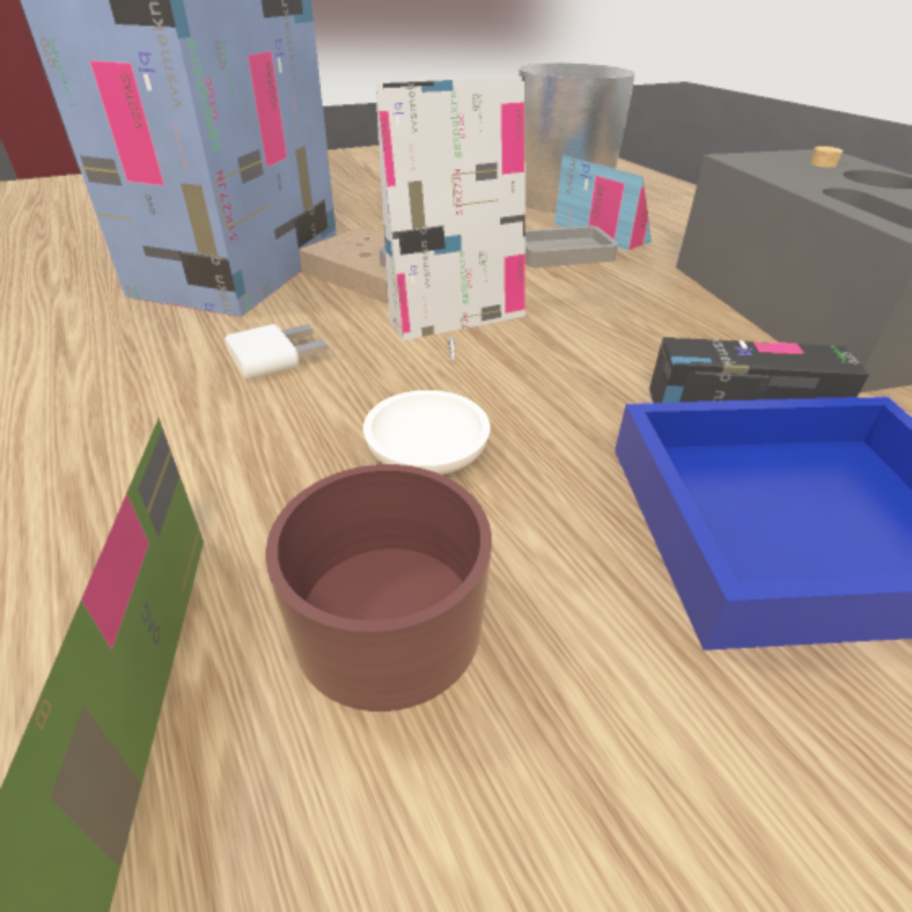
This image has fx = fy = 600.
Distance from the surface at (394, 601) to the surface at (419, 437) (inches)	4
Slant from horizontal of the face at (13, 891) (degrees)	90
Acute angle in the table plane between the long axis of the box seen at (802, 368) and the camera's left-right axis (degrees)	4
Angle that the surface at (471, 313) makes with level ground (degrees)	79
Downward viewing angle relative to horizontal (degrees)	39
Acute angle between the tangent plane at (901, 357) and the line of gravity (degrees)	0
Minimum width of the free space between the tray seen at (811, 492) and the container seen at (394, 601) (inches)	3
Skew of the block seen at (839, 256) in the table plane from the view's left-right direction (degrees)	75
